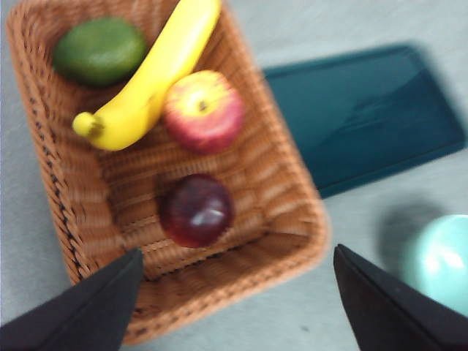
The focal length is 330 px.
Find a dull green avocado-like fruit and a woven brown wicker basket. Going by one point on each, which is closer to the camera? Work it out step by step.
Dull green avocado-like fruit: at (99, 50), depth: about 28.7 cm
Woven brown wicker basket: at (51, 145), depth: about 25.0 cm
Compare the depths: 25.0 < 28.7
Closer: woven brown wicker basket
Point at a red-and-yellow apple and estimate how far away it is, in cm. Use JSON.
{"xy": [202, 111], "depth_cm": 27.4}
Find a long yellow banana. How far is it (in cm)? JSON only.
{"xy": [158, 69], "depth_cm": 29.6}
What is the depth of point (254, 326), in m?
0.300
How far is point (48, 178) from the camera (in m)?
0.243
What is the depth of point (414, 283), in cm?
32.0
